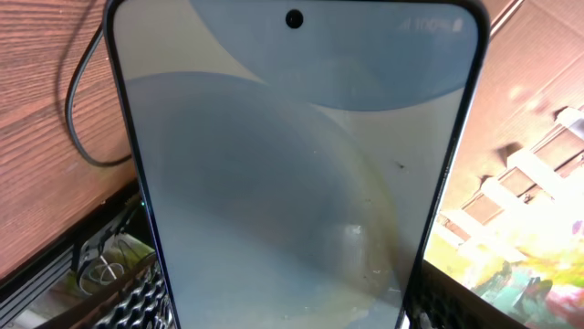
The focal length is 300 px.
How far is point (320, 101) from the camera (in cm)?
6.4
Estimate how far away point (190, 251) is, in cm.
8.2
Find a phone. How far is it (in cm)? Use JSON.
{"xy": [297, 100], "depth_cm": 6.4}
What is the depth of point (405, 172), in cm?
6.9
